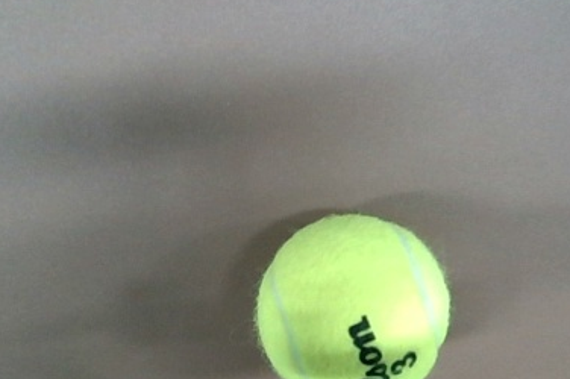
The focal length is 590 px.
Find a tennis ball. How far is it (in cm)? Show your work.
Location: (355, 300)
Edges: (264, 277), (440, 345)
Size in pixels = √((440 - 264)² + (345 - 277)²) = 189 px
True size ≈ 6.1 cm
Distance = focal length × true size / size in pixels = 590 × 6.1 / 189 = 19.0 cm
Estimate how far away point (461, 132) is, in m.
0.22
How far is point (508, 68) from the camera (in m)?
0.21
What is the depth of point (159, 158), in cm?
22.1
